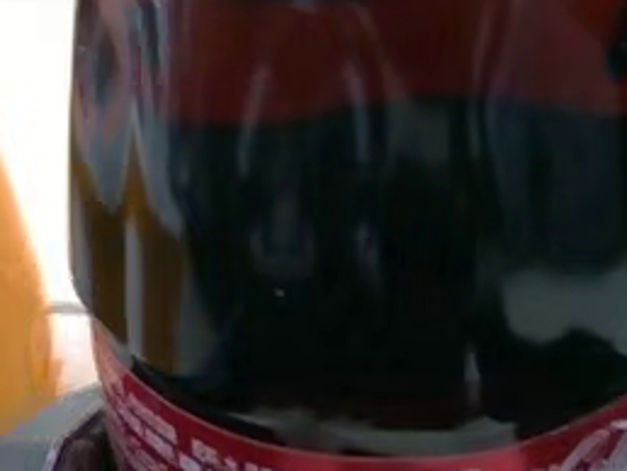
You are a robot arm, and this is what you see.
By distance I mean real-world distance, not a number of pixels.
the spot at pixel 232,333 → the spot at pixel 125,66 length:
0.019 metres.
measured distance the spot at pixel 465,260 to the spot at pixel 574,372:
0.011 metres.
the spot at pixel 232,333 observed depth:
0.061 metres.
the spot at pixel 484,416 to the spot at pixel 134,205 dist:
0.026 metres.
